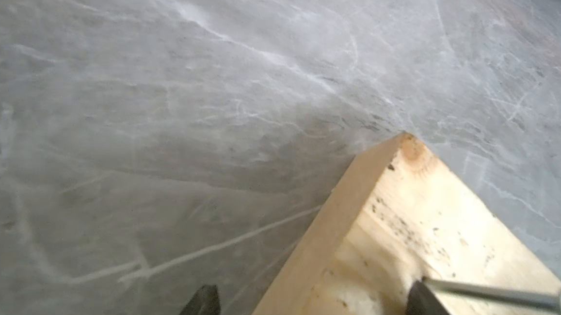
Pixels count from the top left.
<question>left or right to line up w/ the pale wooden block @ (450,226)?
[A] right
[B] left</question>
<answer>A</answer>
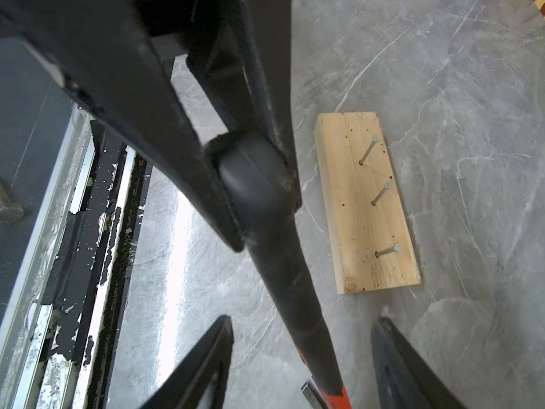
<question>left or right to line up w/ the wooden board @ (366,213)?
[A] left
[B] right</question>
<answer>B</answer>
